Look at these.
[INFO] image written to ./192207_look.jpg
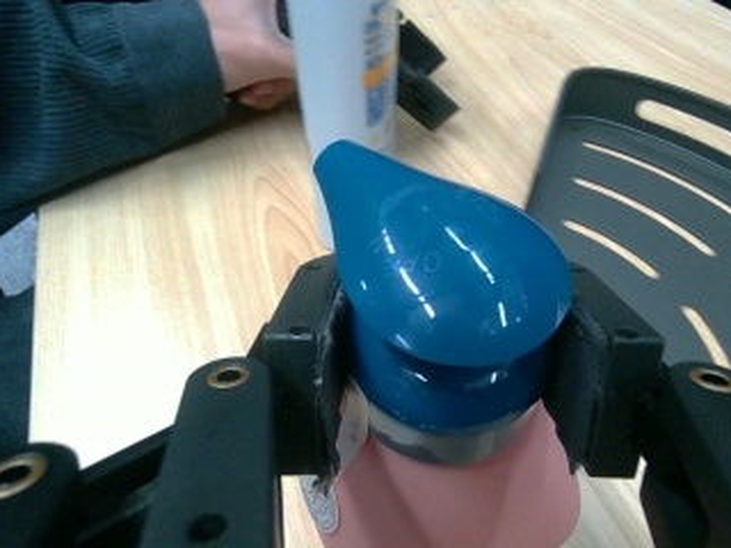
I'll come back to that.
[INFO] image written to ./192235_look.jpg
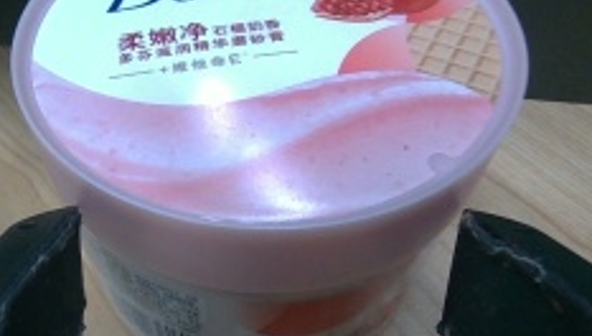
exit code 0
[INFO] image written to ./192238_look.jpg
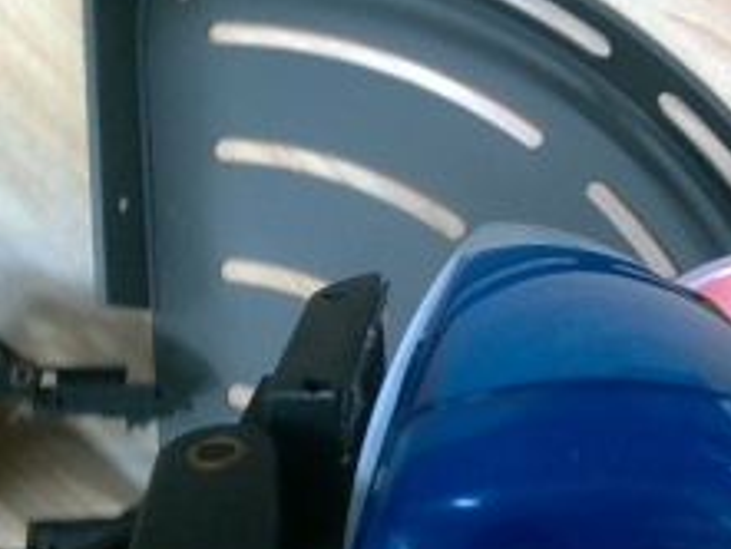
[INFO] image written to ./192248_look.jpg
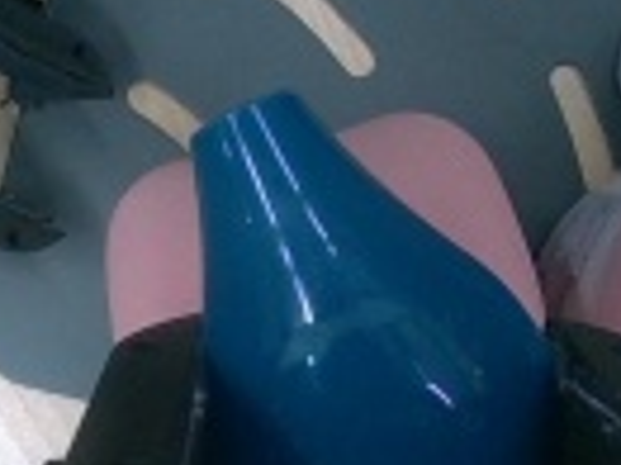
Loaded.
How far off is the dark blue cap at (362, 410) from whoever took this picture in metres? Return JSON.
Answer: {"estimate_m": 0.094}
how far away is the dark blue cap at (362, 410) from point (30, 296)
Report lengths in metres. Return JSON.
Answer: {"estimate_m": 0.155}
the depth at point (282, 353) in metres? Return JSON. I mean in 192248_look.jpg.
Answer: {"estimate_m": 0.095}
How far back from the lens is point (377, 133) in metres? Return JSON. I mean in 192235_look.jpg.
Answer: {"estimate_m": 0.095}
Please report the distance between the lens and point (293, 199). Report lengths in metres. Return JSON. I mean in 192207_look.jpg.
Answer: {"estimate_m": 0.297}
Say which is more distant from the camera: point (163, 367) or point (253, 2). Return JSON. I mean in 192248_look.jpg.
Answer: {"estimate": "point (253, 2)"}
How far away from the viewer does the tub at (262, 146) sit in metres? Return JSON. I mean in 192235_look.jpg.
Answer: {"estimate_m": 0.091}
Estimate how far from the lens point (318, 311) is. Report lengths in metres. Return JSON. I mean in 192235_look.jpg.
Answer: {"estimate_m": 0.109}
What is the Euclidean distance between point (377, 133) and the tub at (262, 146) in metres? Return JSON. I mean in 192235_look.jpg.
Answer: {"estimate_m": 0.019}
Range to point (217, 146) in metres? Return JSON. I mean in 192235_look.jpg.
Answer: {"estimate_m": 0.091}
